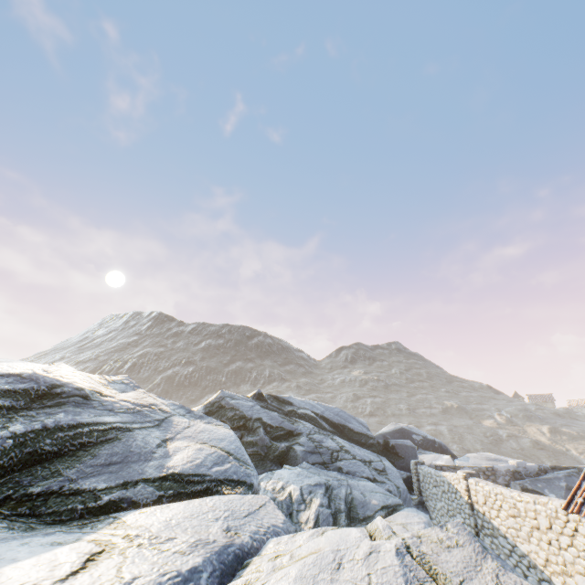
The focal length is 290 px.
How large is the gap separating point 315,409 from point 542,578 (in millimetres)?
13539

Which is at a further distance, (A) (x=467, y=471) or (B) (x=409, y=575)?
(A) (x=467, y=471)

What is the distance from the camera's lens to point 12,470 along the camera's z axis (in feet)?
20.3

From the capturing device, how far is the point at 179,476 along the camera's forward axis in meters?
7.23

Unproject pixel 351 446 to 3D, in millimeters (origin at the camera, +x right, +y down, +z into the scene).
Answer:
(3471, 9067, 17219)

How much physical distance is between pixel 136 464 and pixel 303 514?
5.16m

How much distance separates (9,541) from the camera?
4281mm

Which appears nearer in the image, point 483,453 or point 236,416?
point 236,416

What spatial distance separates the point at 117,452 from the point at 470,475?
1342 centimetres

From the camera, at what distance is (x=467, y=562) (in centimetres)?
342

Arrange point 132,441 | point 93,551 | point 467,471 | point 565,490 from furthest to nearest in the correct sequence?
1. point 565,490
2. point 467,471
3. point 132,441
4. point 93,551

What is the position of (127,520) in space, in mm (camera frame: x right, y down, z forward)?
(-3021, 4176, 5355)

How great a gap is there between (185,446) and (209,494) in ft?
7.94

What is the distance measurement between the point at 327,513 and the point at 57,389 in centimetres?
897

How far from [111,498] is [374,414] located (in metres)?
66.4

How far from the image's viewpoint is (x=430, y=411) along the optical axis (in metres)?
68.1

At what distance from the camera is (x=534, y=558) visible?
8.83 meters

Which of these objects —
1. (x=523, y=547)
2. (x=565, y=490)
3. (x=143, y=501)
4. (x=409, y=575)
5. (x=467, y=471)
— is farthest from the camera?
(x=565, y=490)

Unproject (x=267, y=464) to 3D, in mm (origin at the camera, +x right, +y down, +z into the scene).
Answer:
(-1287, 8822, 14977)

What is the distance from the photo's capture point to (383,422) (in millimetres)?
59969

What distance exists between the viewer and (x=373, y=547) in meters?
3.76

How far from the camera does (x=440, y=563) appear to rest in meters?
3.48

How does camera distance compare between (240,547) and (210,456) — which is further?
(210,456)
